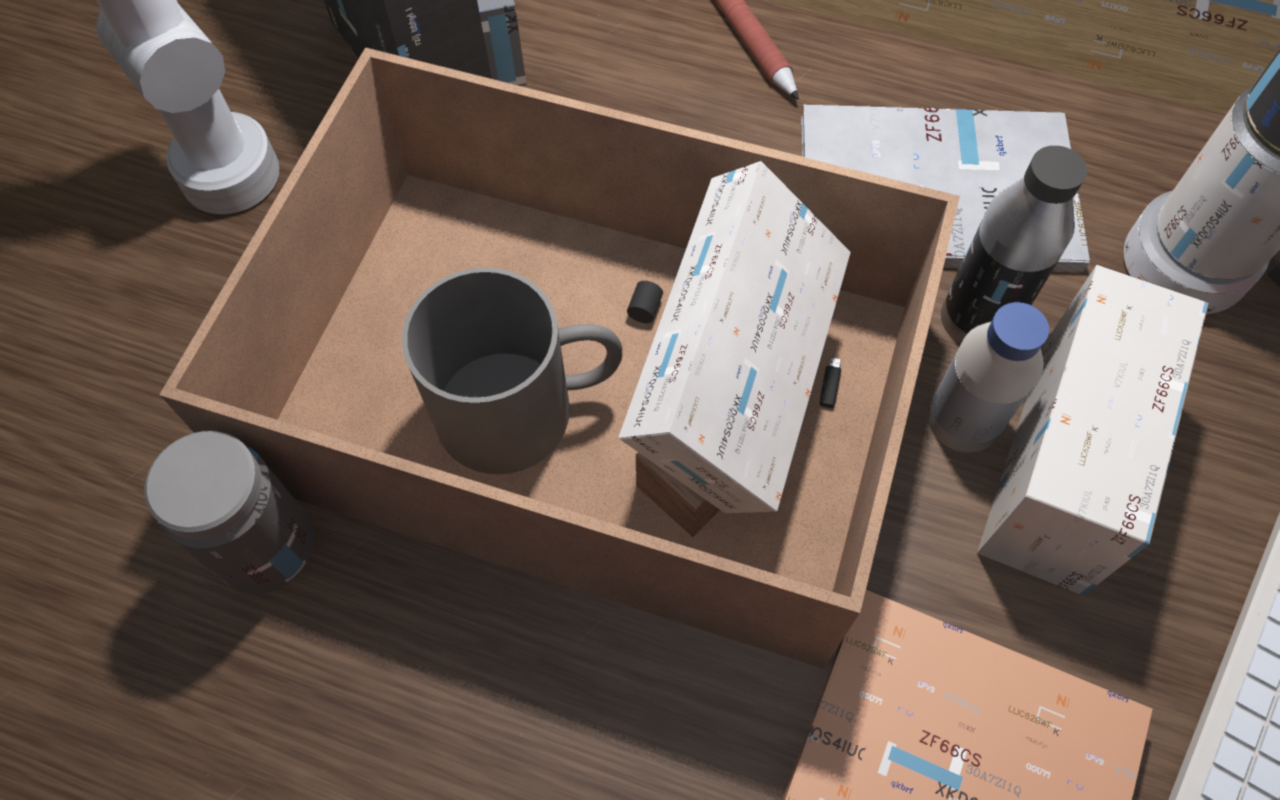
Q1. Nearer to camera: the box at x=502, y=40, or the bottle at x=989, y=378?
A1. The bottle.

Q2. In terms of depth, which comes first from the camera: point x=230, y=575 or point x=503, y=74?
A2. Point x=230, y=575.

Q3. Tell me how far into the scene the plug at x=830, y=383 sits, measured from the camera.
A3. 69.1 cm.

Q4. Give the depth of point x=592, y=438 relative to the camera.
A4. 68.1 cm.

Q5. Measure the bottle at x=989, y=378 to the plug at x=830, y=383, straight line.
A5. 11.5 cm.

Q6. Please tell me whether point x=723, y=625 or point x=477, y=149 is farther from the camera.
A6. Point x=477, y=149.

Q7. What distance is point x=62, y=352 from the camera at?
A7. 71.6 cm.

